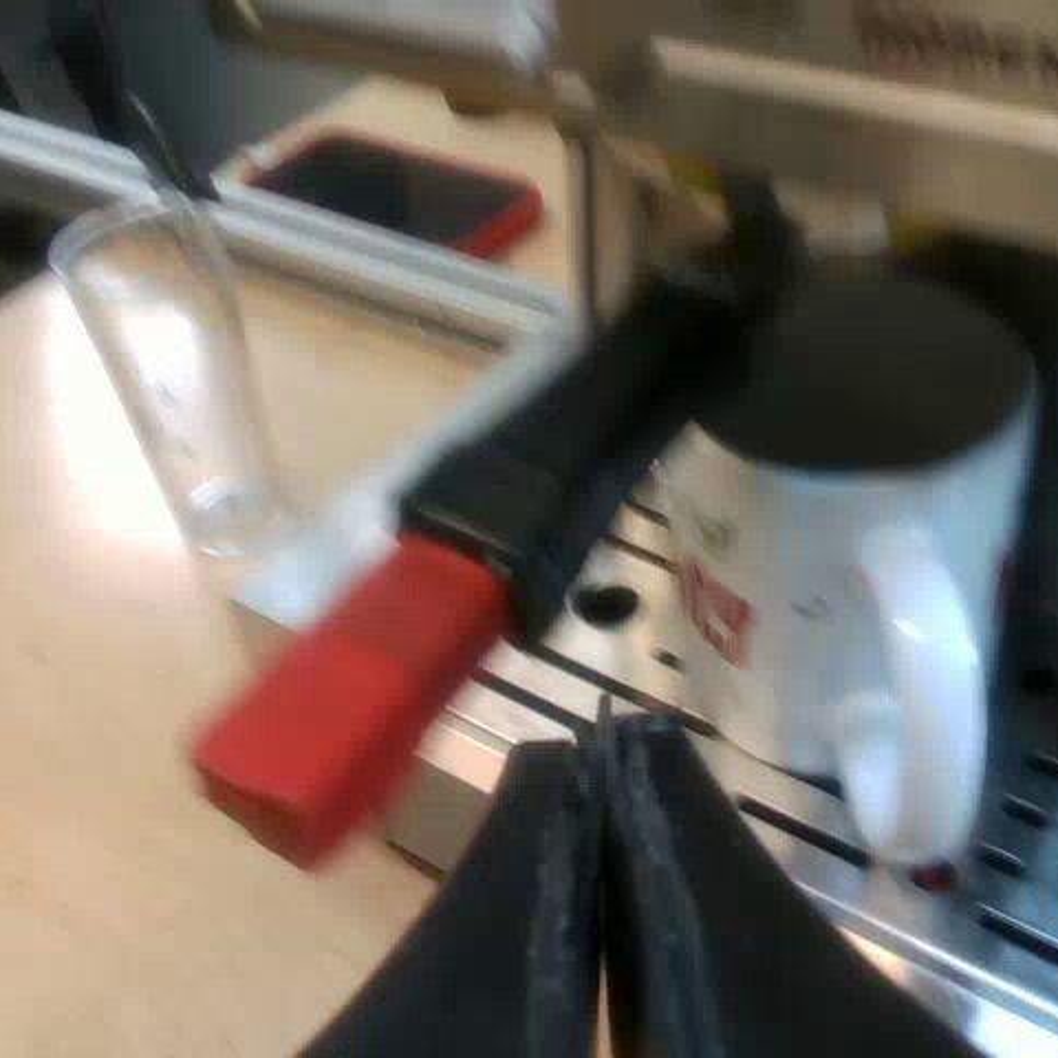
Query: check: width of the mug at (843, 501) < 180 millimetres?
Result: yes
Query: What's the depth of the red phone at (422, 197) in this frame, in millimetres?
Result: 652 millimetres
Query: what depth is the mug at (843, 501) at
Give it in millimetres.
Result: 268 millimetres
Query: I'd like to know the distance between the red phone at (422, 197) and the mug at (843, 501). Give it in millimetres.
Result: 436 millimetres
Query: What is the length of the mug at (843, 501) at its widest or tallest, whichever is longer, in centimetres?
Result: 11.7 centimetres
